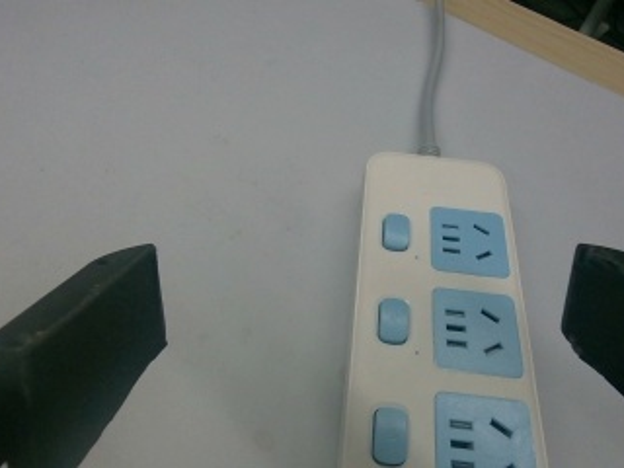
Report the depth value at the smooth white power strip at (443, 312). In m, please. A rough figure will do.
0.17

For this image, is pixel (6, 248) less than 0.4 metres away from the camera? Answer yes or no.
Yes.

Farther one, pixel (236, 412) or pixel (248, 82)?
pixel (248, 82)

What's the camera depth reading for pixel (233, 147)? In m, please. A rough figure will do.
0.26

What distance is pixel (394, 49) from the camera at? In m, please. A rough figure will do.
0.31

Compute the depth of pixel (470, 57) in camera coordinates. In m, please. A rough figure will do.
0.31

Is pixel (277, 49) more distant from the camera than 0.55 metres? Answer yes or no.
No.

